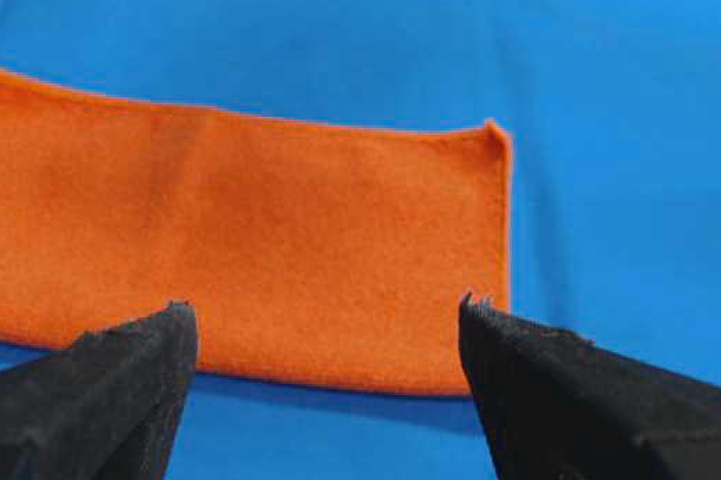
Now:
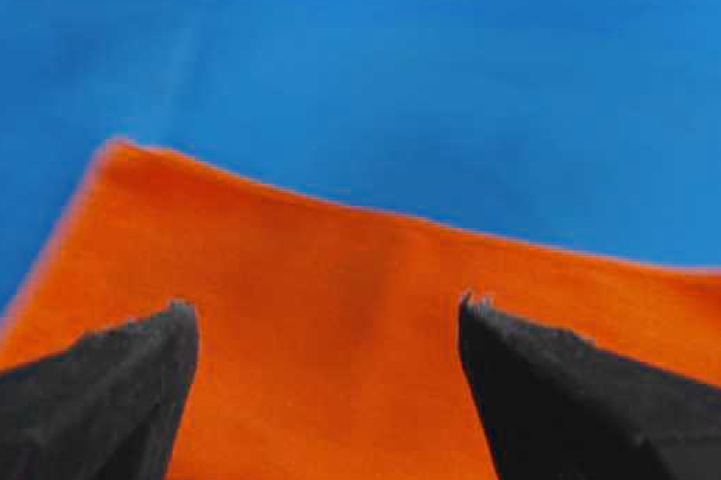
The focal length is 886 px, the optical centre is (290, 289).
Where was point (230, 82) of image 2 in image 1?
[40, 7]
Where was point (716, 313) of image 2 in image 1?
[470, 168]
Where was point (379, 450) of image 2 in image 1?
[179, 296]
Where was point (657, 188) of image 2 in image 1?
[424, 74]
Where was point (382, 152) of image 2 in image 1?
[181, 57]
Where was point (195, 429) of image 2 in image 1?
[12, 294]
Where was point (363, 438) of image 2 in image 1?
[165, 288]
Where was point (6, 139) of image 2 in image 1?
out of view
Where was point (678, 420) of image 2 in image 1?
on the gripper
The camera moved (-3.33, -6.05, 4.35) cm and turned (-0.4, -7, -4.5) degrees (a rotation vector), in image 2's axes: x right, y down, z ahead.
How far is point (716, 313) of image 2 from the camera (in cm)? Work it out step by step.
Same point in image 1: (470, 168)
Lens distortion: small
Without the rotation = (470, 168) rotated by (0.4, 7, 4.5) degrees = (596, 177)
Parallax in y = 177 - 313 = -136 px
Pixels from centre = 177 - 289 = -112 px
Depth = (focal length × move down - pixels from centre × move ahead) / parallax = (886 × (-6.05) - (-112) × 4.35) / (-136) = (-5360.3 - (-487.2)) / (-136) = -4873.1 / (-136) = 35.8 cm
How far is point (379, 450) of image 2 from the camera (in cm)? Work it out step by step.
Same point in image 1: (179, 296)
Lens distortion: small
Without the rotation = (179, 296) rotated by (0.4, 7, 4.5) degrees = (288, 285)
Parallax in y = 285 - 450 = -165 px
Pixels from centre = 285 - 289 = -4 px
Depth = (focal length × move down - pixels from centre × move ahead) / parallax = (886 × (-6.05) - (-4) × 4.35) / (-165) = (-5360.3 - (-17.4)) / (-165) = -5342.9 / (-165) = 32.4 cm
